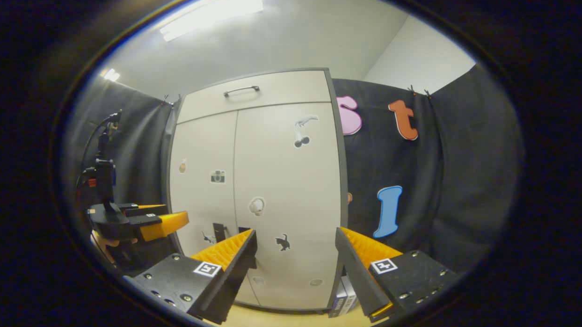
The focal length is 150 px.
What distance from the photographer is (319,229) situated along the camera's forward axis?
0.309 metres

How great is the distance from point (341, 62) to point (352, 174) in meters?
1.850

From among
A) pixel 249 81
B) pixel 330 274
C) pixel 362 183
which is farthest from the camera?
pixel 362 183

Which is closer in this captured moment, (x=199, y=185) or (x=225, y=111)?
(x=199, y=185)

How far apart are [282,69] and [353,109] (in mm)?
419

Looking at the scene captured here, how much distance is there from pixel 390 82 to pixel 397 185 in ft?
4.577

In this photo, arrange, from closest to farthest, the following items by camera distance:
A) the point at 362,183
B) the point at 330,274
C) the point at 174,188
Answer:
the point at 330,274 < the point at 174,188 < the point at 362,183

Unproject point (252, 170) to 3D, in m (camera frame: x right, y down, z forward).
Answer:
(-0.089, 0.017, 0.342)

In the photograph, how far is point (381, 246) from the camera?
0.087 metres

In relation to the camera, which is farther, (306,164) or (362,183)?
(362,183)

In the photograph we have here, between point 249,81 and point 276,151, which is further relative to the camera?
point 249,81

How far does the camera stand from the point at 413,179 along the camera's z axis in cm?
57.1

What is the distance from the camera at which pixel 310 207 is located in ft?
1.046

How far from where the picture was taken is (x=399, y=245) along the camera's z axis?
1.764ft

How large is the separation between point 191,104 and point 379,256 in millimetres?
635

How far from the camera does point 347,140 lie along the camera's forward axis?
2.085 feet

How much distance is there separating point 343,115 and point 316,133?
0.404 meters

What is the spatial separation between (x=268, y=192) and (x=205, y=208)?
187 mm

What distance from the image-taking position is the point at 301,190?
1.070 ft

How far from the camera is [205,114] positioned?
15.67 inches

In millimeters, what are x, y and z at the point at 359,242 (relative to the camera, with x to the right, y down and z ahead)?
(59, 78, 104)

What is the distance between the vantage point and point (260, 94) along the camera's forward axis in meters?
0.393

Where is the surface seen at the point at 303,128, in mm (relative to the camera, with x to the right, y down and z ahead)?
(30, -94, 350)
